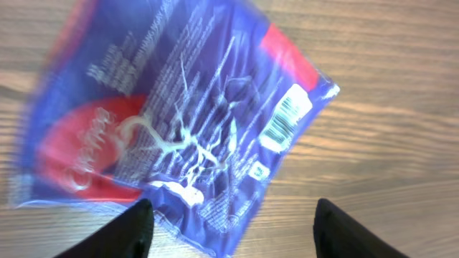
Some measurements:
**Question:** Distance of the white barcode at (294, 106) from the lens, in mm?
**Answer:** Looking through the camera, the white barcode at (294, 106) is about 177 mm away.

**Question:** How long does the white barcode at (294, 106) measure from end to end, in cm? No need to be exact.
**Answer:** From one end to the other, the white barcode at (294, 106) is roughly 5 cm.

